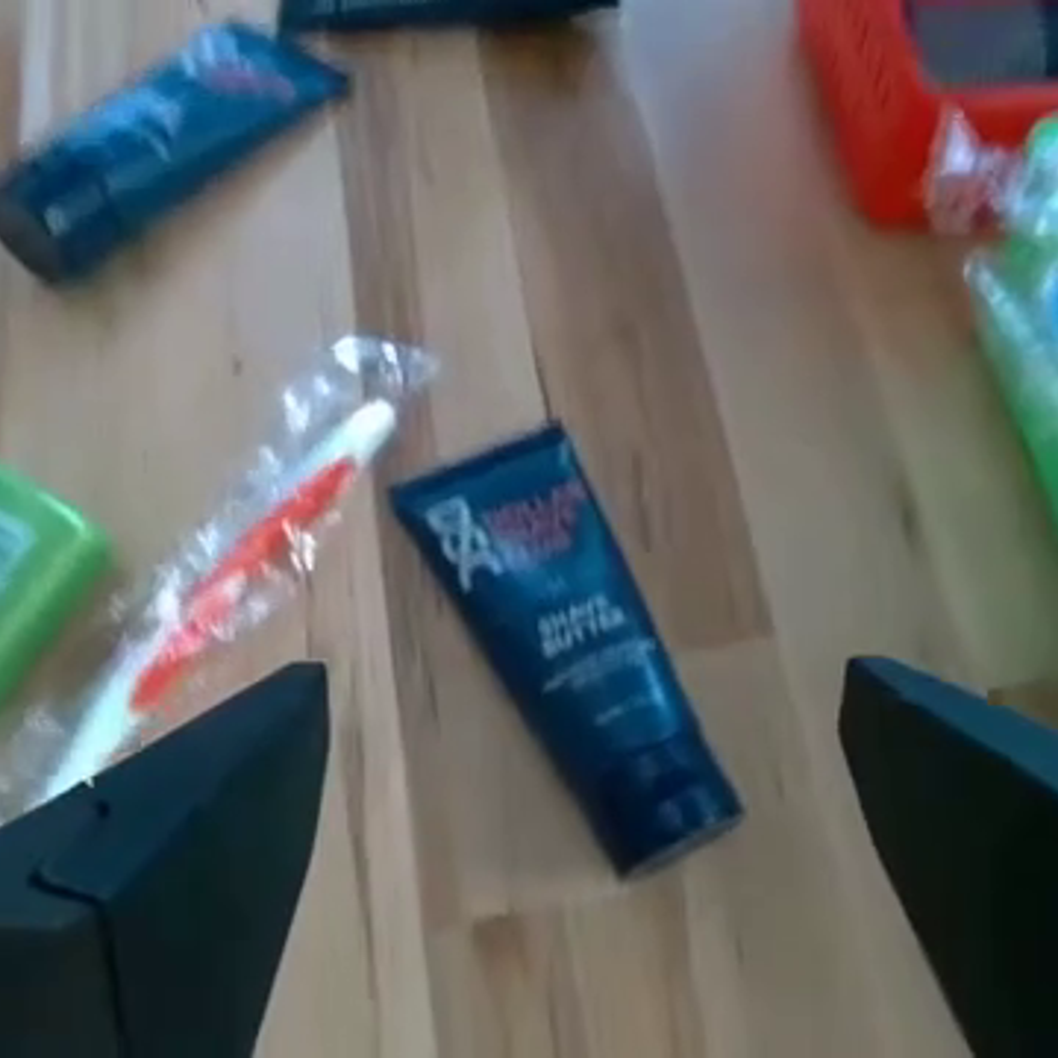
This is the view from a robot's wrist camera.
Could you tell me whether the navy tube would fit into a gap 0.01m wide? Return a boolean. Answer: false
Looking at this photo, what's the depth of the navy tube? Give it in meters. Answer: 0.196
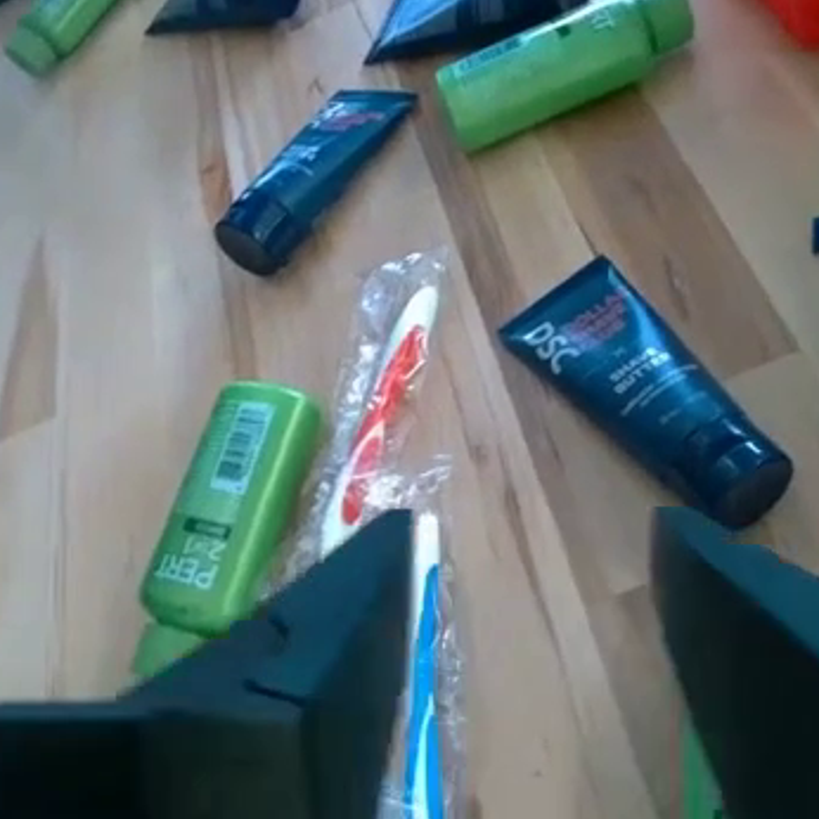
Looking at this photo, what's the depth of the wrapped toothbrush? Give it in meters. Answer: 0.250
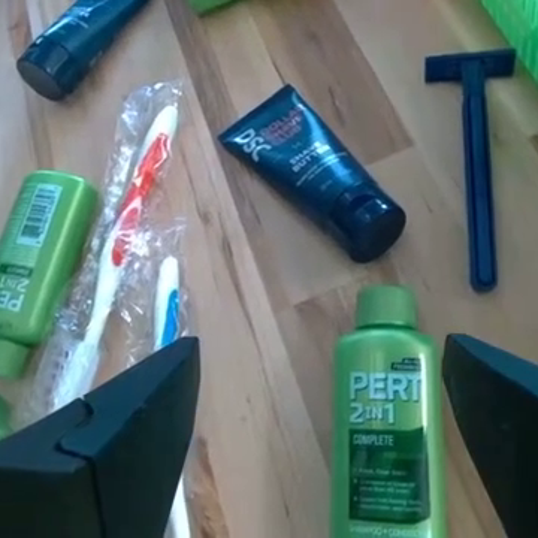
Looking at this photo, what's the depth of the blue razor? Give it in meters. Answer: 0.197
